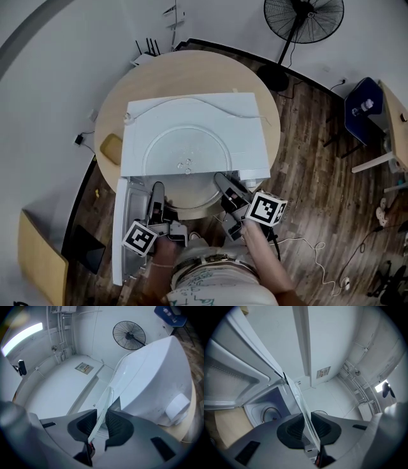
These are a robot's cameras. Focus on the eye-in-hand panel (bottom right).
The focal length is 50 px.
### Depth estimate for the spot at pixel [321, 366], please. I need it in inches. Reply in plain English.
The estimated depth of the spot at pixel [321, 366] from the camera is 49 inches.

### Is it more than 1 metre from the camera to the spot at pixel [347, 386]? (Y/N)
Y

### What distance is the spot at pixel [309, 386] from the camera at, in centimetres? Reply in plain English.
Measured from the camera, the spot at pixel [309, 386] is 197 centimetres away.

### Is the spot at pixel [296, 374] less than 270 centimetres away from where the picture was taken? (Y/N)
Y

